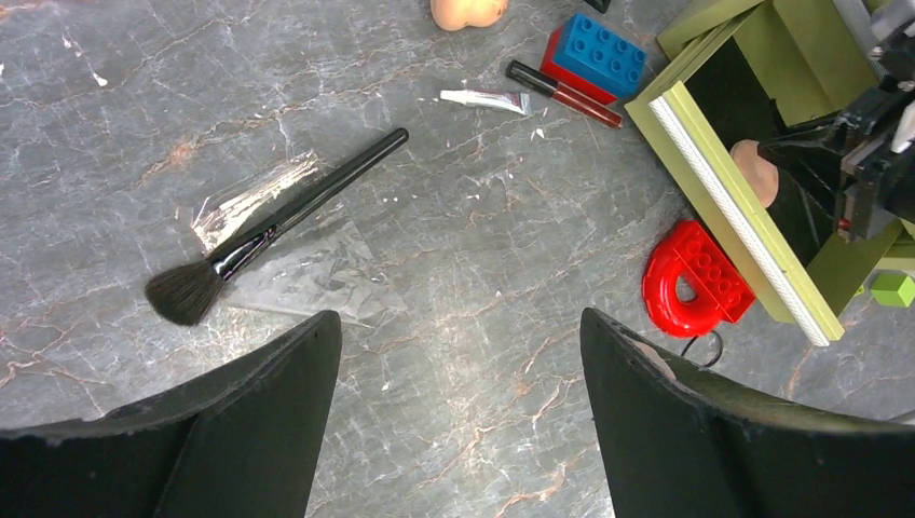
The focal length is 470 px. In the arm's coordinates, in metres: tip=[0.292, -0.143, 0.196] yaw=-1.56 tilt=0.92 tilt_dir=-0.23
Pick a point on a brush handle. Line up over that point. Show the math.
Brush handle: pixel (240, 250)
Spot straight below the gripper: (380, 288)
Offset right in the picture ≈ -0.089 m
Offset up in the picture ≈ 0.025 m
Picture right, in the arm's axes = (cos(yaw), sin(yaw)) = (cos(-1.56), sin(-1.56)) = (0.011, -1.000)
Picture up, in the arm's axes = (-sin(yaw), cos(yaw)) = (1.000, 0.011)
Move = offset right × picture right + offset up × picture up = -0.089 × (0.011, -1.000) + 0.025 × (1.000, 0.011) = (0.024, 0.089) m
Target = tip + move = (0.292, -0.143) + (0.024, 0.089) = (0.316, -0.054) m
Length of the move = √(0.024² + 0.089²) = 0.092 m
Lined up to begin with (within 0.02 m)? 0.092 ≥ 0.02, so no
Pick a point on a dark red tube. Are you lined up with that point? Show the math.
Dark red tube: pixel (532, 78)
Spot straight below the gripper: (380, 288)
Offset right in the picture ≈ 0.109 m
Offset up in the picture ≈ 0.154 m
Picture right, in the arm's axes = (cos(yaw), sin(yaw)) = (cos(-1.56), sin(-1.56)) = (0.011, -1.000)
Picture up, in the arm's axes = (-sin(yaw), cos(yaw)) = (1.000, 0.011)
Move = offset right × picture right + offset up × picture up = 0.109 × (0.011, -1.000) + 0.154 × (1.000, 0.011) = (0.155, -0.107) m
Target = tip + move = (0.292, -0.143) + (0.155, -0.107) = (0.447, -0.250) m
Length of the move = √(0.155² + (-0.107)²) = 0.188 m
Lined up (within 0.02 m)? 0.188 ≥ 0.02, so no
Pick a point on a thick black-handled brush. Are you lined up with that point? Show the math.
Thick black-handled brush: pixel (182, 290)
Spot straight below the gripper: (380, 288)
Offset right in the picture ≈ -0.119 m
Offset up in the picture ≈ 0.001 m
Picture right, in the arm's axes = (cos(yaw), sin(yaw)) = (cos(-1.56), sin(-1.56)) = (0.011, -1.000)
Picture up, in the arm's axes = (-sin(yaw), cos(yaw)) = (1.000, 0.011)
Move = offset right × picture right + offset up × picture up = -0.119 × (0.011, -1.000) + 0.001 × (1.000, 0.011) = (0.000, 0.119) m
Target = tip + move = (0.292, -0.143) + (0.000, 0.119) = (0.292, -0.024) m
Length of the move = √(0.000² + 0.119²) = 0.119 m
Lined up (within 0.02 m)? 0.119 ≥ 0.02, so no
